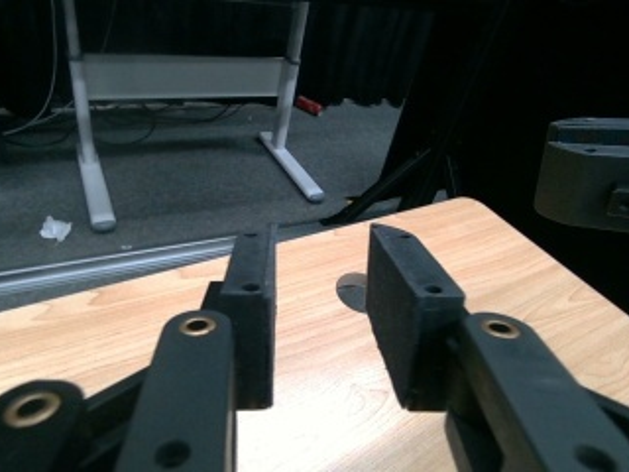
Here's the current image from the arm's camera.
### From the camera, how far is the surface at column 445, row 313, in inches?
approx. 3.0 inches

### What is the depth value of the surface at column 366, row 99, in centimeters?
approx. 244.4 centimeters

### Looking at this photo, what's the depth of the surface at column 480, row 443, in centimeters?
approx. 6.7 centimeters

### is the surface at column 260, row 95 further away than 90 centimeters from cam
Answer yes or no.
yes

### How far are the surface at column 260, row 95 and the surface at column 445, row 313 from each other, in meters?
approx. 1.705 meters

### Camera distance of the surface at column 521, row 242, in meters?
approx. 0.517 meters

